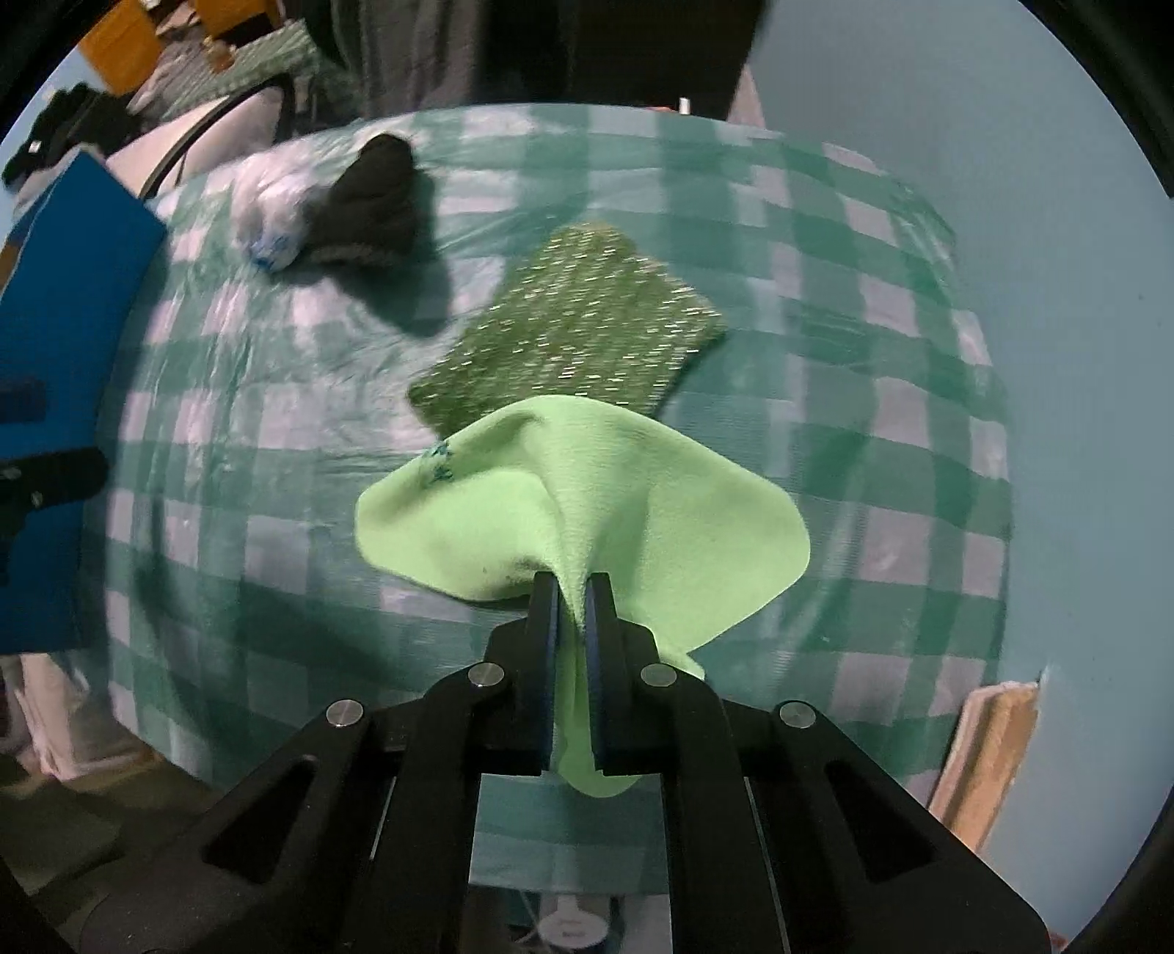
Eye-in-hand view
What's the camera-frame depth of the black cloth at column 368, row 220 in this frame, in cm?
13.8 centimeters

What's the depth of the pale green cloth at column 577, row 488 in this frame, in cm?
11.9 centimeters

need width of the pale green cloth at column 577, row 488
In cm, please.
5.2 centimeters

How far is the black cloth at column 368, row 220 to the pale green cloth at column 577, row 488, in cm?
12.6 centimeters

